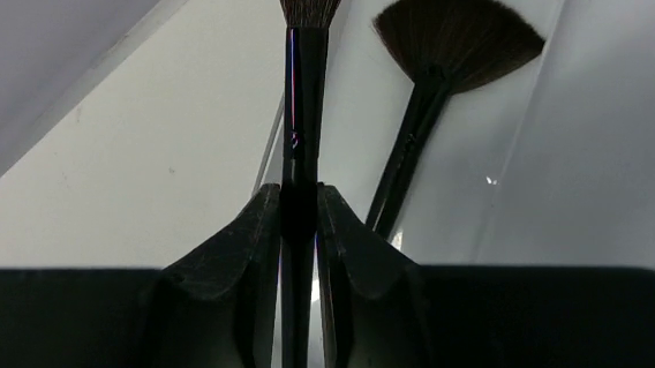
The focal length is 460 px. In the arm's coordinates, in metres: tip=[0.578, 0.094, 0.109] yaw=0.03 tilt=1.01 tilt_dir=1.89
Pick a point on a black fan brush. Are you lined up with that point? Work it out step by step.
Black fan brush: pixel (454, 38)
Where the gripper would land, going straight down: (375, 188)
Offset right in the image ≈ 0.041 m
Offset up in the image ≈ 0.071 m
Image right, in the arm's axes = (cos(yaw), sin(yaw)) = (cos(0.03), sin(0.03)) = (1.000, 0.030)
Image up, in the arm's axes = (-sin(yaw), cos(yaw)) = (-0.030, 1.000)
Move = offset right * image right + offset up * image up = 0.041 * (1.000, 0.030) + 0.071 * (-0.030, 1.000) = (0.039, 0.072) m
New position = tip + move = (0.578, 0.094) + (0.039, 0.072) = (0.617, 0.166) m
Length of the move = sqrt(0.039^2 + 0.072^2) = 0.082 m
Lined up (within 0.02 m)? 0.082 >= 0.02, so no
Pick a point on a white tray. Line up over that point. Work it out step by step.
White tray: pixel (544, 167)
Where the gripper would land, going straight down: (375, 188)
Offset right in the image ≈ 0.076 m
Offset up in the image ≈ 0.009 m
Image right, in the arm's axes = (cos(yaw), sin(yaw)) = (cos(0.03), sin(0.03)) = (1.000, 0.030)
Image up, in the arm's axes = (-sin(yaw), cos(yaw)) = (-0.030, 1.000)
Move = offset right * image right + offset up * image up = 0.076 * (1.000, 0.030) + 0.009 * (-0.030, 1.000) = (0.076, 0.011) m
New position = tip + move = (0.578, 0.094) + (0.076, 0.011) = (0.654, 0.105) m
Length of the move = sqrt(0.076^2 + 0.011^2) = 0.077 m
Lined up already (within 0.02 m)? 0.077 >= 0.02, so no
